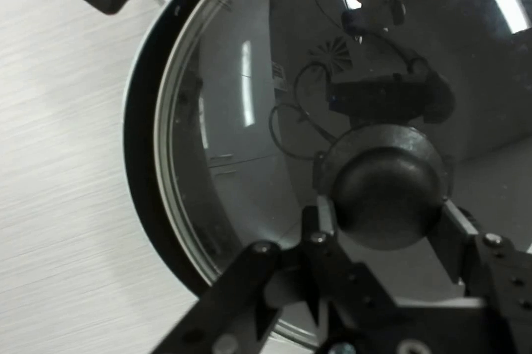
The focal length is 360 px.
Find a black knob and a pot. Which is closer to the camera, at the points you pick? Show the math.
Black knob: at (388, 182), depth: about 14.5 cm
Pot: at (142, 163), depth: about 19.9 cm
Compare the depths: 14.5 < 19.9
Closer to the camera: black knob
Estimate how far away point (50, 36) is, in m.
0.27
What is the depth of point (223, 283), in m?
0.10
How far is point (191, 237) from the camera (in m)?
0.22
